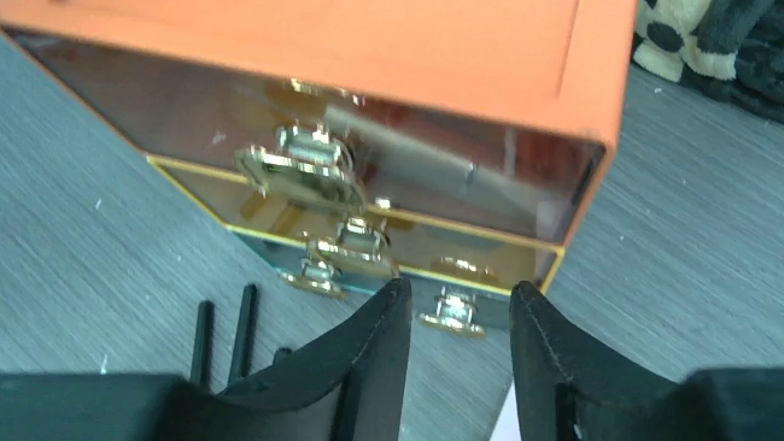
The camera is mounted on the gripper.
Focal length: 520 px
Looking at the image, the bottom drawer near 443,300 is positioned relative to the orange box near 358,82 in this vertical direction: down.
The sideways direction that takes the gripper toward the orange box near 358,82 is left.
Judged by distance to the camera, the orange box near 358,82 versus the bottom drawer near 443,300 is closer.
